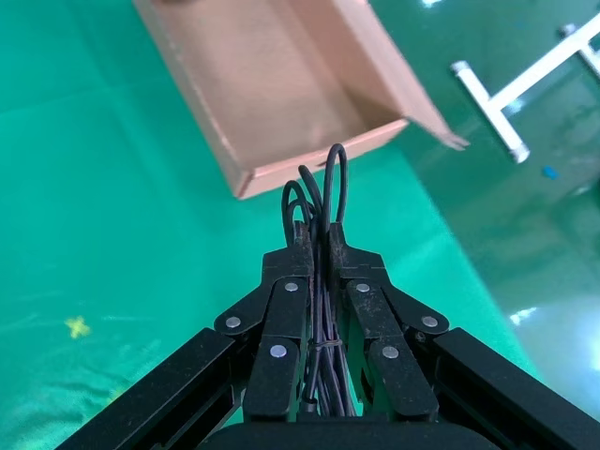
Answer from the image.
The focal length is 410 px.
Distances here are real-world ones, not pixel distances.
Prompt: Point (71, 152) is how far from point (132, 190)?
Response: 0.056 metres

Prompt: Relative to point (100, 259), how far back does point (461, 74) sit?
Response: 1.475 metres

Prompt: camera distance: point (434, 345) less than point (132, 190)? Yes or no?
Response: Yes

